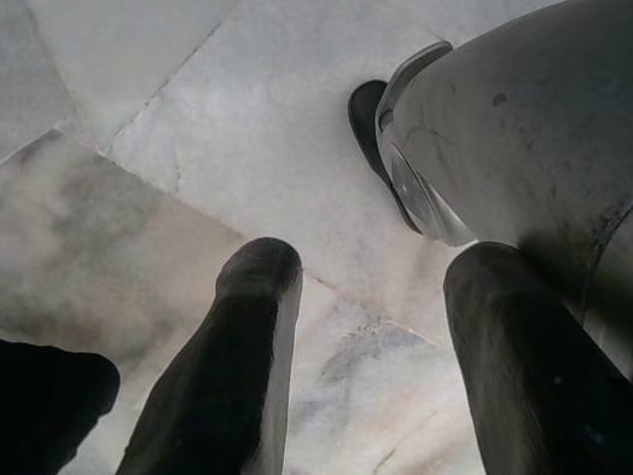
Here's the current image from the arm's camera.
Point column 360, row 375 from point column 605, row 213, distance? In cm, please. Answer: Roughly 60.8 cm.
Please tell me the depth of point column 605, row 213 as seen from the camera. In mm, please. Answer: Depth: 72 mm.
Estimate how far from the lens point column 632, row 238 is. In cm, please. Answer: It's about 6.7 cm away.
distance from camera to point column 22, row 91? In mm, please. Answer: 566 mm from the camera.
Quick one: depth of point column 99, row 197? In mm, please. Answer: The camera is 596 mm from point column 99, row 197.
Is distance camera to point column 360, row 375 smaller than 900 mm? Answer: yep
